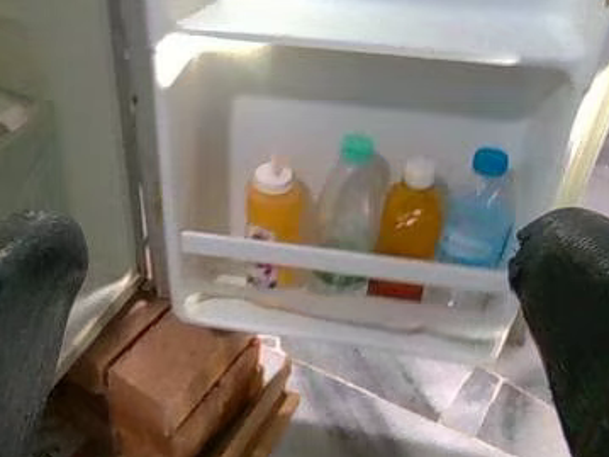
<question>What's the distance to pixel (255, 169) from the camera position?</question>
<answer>Depth: 28.7 in.</answer>
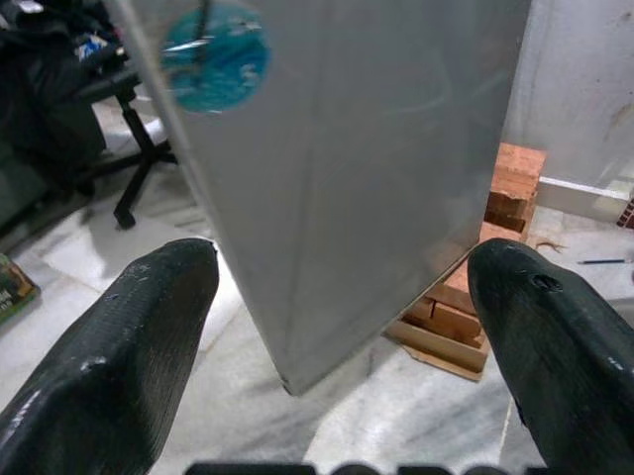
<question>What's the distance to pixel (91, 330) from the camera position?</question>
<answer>Depth: 2.4 in.</answer>
